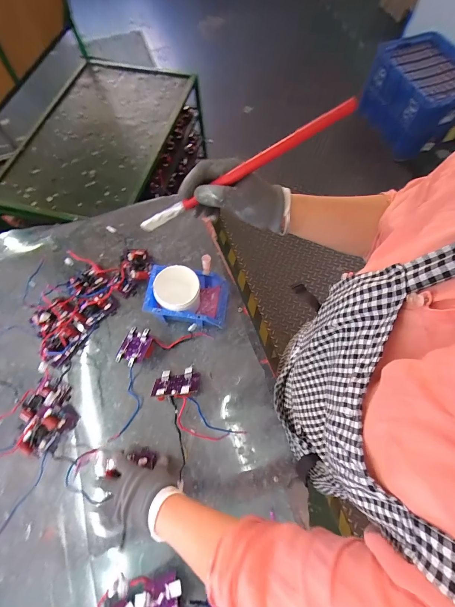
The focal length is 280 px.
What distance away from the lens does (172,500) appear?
1.369 ft

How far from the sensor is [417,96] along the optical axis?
147.0 centimetres

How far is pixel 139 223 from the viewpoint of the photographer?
0.81 meters

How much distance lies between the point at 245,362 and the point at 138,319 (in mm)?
279

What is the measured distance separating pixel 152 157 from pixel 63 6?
0.62 meters

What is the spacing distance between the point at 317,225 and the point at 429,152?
77.68 inches

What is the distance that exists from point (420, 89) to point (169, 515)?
6.989 feet

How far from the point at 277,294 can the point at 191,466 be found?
1121 mm

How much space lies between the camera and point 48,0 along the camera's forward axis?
3.101ft

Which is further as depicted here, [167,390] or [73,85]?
[73,85]

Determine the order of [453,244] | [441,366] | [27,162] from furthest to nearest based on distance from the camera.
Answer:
[27,162]
[453,244]
[441,366]

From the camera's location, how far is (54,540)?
0.52 metres

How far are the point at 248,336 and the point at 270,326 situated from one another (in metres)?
0.83

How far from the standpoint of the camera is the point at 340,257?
39.9 cm

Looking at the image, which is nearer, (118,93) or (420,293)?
(420,293)

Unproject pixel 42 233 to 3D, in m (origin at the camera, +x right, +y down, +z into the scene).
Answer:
(-0.517, -0.196, 0.770)

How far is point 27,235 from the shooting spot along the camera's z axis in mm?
771

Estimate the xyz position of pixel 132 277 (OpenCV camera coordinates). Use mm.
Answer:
(-234, -64, 680)

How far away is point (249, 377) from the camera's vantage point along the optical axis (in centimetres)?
62.5

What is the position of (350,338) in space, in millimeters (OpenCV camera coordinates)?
(124, 35, 278)

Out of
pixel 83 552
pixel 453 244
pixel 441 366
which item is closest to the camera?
pixel 441 366

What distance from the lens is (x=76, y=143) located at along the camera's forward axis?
3.553 feet

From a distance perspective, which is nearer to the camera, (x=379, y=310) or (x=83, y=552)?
(x=379, y=310)
